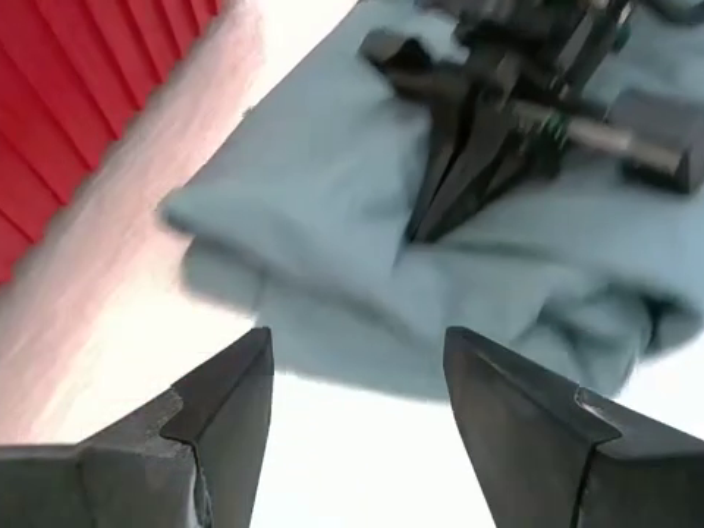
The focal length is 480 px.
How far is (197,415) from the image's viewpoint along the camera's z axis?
6.4 cm

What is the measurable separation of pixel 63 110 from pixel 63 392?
0.17 metres

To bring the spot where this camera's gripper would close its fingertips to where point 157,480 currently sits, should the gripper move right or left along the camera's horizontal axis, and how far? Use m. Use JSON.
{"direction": "left", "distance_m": 0.021}

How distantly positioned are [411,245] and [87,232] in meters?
0.22

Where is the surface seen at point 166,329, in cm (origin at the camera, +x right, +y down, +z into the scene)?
(-10.7, 3.8, 26.6)

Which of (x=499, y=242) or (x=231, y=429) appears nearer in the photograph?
(x=231, y=429)

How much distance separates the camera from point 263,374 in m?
0.09

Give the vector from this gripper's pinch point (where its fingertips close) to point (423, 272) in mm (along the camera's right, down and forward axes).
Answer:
(35, -16, 139)

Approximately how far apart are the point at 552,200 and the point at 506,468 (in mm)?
195

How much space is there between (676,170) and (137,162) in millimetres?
327

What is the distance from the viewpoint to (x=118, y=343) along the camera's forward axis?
10.28 inches

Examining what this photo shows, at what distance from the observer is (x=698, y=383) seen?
0.24 meters

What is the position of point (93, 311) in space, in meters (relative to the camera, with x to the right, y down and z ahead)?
(-0.156, 0.029, 0.273)

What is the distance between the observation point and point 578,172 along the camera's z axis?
0.822ft

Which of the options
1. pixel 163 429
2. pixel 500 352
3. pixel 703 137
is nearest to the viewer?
pixel 163 429

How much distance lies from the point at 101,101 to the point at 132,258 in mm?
108

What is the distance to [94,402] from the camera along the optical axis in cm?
24.2

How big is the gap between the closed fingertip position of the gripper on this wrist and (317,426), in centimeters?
13.8

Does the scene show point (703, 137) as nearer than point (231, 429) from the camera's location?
No

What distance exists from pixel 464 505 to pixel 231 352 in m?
0.17

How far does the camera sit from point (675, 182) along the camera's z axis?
22.2cm

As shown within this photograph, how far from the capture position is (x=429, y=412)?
0.23 meters

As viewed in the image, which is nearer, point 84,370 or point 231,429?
point 231,429

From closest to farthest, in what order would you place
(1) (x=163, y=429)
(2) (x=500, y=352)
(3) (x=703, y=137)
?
(1) (x=163, y=429) < (2) (x=500, y=352) < (3) (x=703, y=137)

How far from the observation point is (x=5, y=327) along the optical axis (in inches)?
10.54

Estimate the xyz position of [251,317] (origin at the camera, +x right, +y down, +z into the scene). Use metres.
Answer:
(-0.058, 0.031, 0.268)

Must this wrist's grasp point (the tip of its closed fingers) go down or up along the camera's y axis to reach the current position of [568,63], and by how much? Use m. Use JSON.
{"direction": "up", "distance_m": 0.111}
